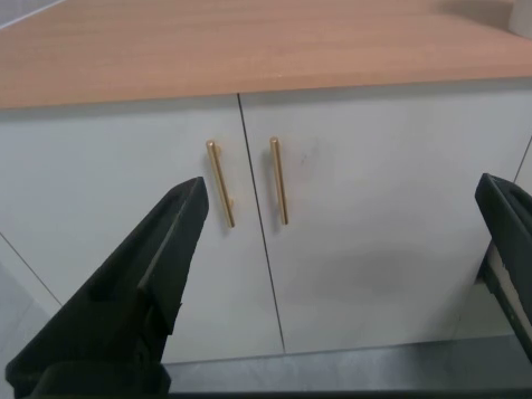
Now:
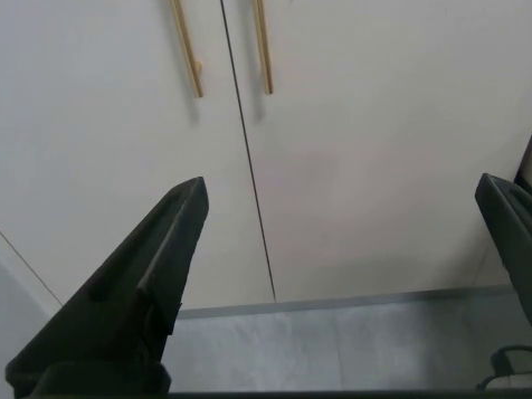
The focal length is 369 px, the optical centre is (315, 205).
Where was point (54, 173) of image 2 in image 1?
hidden
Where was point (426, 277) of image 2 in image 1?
[412, 333]
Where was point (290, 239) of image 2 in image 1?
[298, 308]
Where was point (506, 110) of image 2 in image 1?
[472, 220]
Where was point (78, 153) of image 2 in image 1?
hidden
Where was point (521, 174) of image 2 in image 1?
[489, 258]
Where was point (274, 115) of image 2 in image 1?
[288, 230]
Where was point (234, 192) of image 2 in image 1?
[254, 279]
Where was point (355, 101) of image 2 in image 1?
[352, 219]
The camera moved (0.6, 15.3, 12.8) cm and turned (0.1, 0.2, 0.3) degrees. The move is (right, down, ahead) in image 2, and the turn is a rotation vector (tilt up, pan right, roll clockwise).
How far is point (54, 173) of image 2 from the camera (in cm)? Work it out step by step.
Same point in image 1: hidden, so can't triangulate
Depth by eye ≈ 48.6 cm
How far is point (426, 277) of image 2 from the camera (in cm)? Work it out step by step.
Same point in image 1: (412, 333)
Lens distortion: small
Without the rotation = (412, 333) rotated by (-0.1, -0.2, -0.3) degrees = (411, 333)
Parallax in y = 333 - 277 = 56 px
Pixels from centre = 333 - 205 = 128 px
Depth = (focal length × move down - pixels from centre × move ahead) / parallax = (369 × 15.3 - 128 × 12.8) / 56 = (5645.7 - 1638.4) / 56 = 4007.3 / 56 = 71.6 cm
